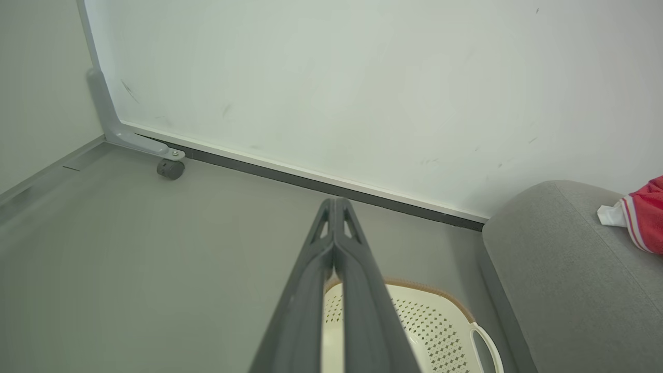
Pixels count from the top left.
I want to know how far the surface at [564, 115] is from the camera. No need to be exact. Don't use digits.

Fifty-seven centimetres.

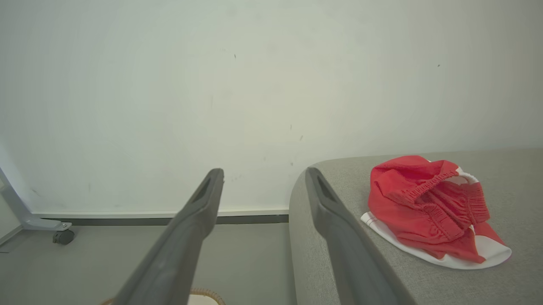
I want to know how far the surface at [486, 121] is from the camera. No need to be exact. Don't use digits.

Fifty-eight centimetres.

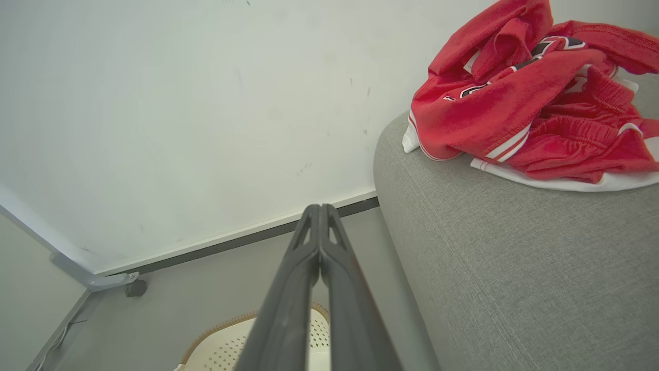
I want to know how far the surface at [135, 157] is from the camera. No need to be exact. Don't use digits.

Sixty-four centimetres.

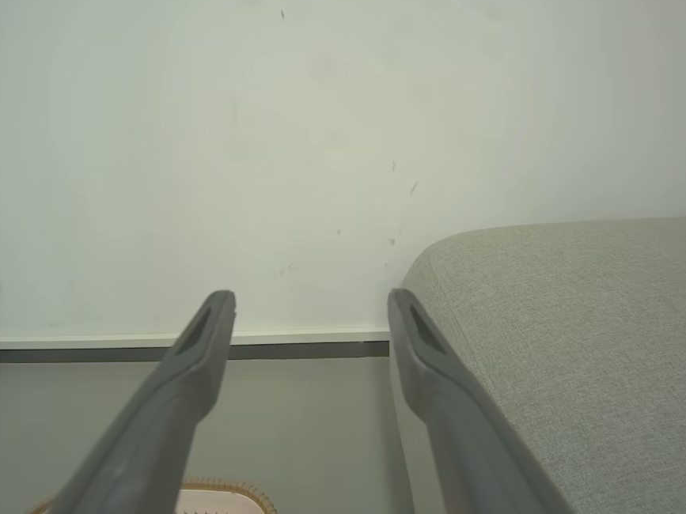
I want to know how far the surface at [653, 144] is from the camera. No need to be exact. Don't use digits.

Fifty-seven centimetres.

